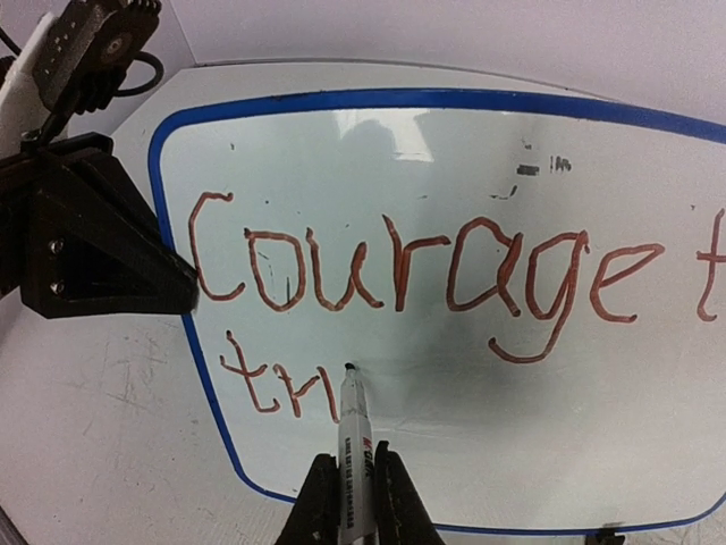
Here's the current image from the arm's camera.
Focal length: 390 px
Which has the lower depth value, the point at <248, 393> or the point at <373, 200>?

point at <373, 200>

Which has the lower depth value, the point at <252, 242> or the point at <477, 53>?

point at <252, 242>

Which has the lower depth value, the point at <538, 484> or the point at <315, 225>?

point at <315, 225>

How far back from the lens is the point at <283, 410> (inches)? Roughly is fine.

7

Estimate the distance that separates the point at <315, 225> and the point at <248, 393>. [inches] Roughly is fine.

4

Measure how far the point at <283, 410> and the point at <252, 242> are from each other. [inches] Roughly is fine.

3

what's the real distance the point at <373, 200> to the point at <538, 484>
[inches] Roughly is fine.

6

